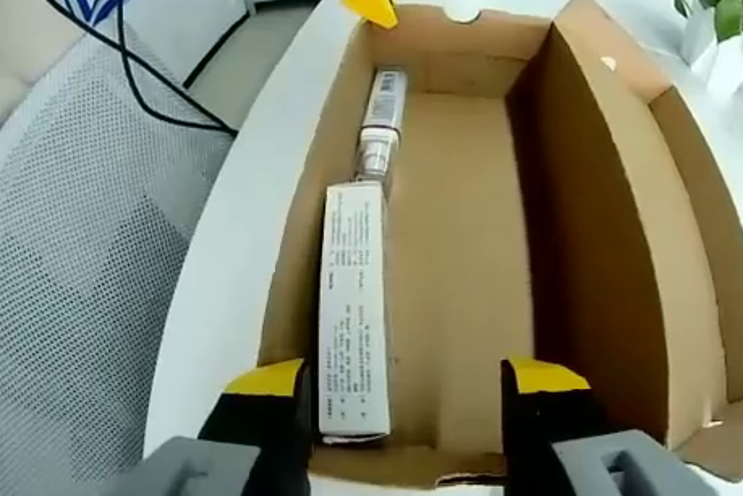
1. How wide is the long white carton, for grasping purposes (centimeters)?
2.7 centimeters.
